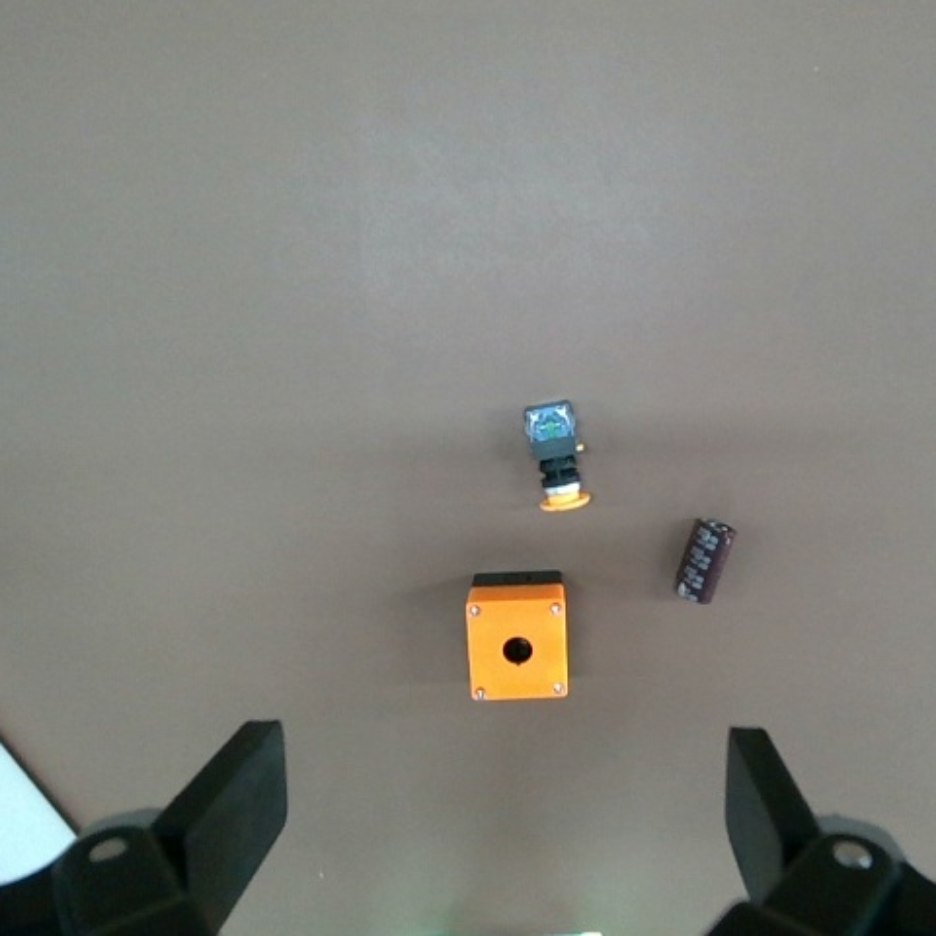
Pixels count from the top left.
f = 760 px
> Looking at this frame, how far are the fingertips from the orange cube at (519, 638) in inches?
roughly 15.8 inches
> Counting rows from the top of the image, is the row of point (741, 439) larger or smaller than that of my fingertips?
smaller
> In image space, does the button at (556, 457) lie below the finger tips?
no
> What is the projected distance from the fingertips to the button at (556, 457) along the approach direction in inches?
roughly 15.6 inches
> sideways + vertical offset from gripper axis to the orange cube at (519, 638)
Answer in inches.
left by 0.7 inches / down by 4.3 inches
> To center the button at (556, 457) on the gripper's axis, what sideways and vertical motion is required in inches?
right by 0.4 inches / up by 0.9 inches
